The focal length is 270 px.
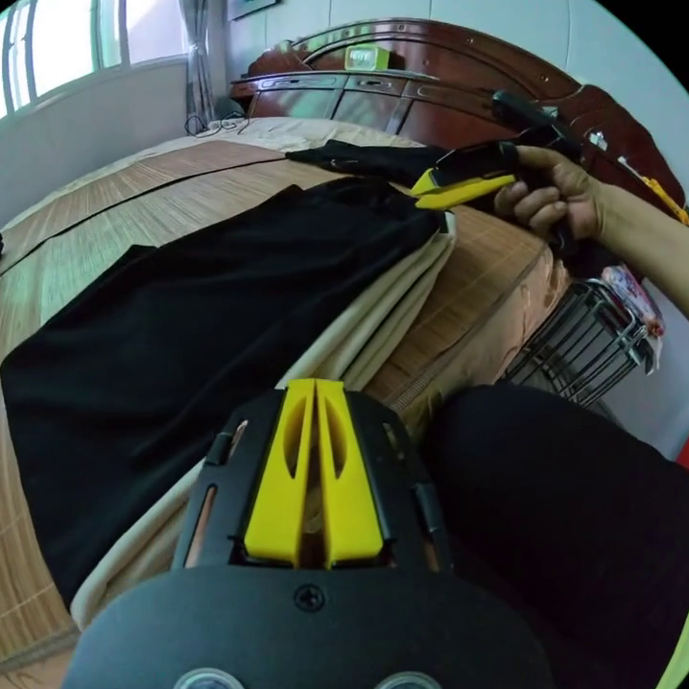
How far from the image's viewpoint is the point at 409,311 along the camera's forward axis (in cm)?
28.7

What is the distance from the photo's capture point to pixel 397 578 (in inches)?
1.72

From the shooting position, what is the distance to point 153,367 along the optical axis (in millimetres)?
191

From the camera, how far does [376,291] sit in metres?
0.270

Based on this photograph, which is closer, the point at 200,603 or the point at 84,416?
the point at 200,603

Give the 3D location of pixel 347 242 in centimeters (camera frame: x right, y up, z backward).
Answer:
(0.6, 13.0, -33.6)

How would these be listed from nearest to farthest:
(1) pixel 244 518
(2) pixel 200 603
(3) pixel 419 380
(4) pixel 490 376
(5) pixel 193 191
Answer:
1. (2) pixel 200 603
2. (1) pixel 244 518
3. (3) pixel 419 380
4. (4) pixel 490 376
5. (5) pixel 193 191

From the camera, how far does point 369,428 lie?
94 mm

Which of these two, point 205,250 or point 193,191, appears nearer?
point 205,250

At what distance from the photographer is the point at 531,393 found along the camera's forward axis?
0.219m

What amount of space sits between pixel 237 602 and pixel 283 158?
1.001m

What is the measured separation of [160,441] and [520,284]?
53.3 centimetres

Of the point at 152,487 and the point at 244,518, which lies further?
the point at 152,487

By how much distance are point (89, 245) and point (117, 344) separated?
38.9cm

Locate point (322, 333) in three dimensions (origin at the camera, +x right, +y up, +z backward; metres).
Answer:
(-0.018, 0.010, -0.232)

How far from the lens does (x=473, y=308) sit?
0.327 m

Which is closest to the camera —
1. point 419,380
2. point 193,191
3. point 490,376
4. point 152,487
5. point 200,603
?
point 200,603

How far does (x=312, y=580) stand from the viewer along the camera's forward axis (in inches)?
1.64

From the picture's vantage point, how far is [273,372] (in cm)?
20.5

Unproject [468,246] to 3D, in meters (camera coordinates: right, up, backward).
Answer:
(0.226, 0.182, -0.458)

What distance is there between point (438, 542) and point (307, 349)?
179 millimetres

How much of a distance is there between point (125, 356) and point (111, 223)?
0.488 metres

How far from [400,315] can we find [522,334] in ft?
1.083
